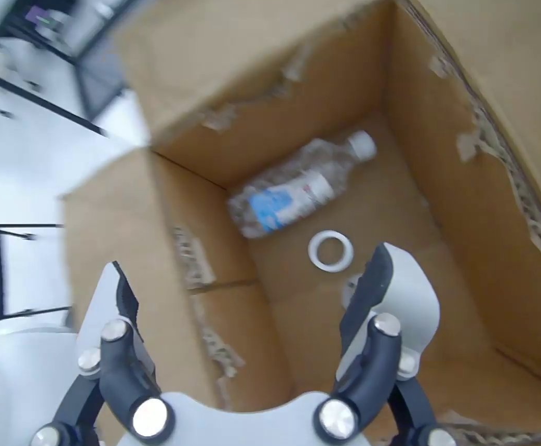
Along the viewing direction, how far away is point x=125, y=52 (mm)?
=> Approximately 243 millimetres.
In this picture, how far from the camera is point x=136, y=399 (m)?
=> About 0.056 metres from the camera.
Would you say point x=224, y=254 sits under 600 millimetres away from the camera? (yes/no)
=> Yes.
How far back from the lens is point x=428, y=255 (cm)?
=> The camera is 28.2 centimetres from point x=428, y=255.
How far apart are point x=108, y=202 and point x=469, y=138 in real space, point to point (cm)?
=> About 29.2 centimetres.
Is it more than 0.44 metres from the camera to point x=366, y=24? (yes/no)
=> No.
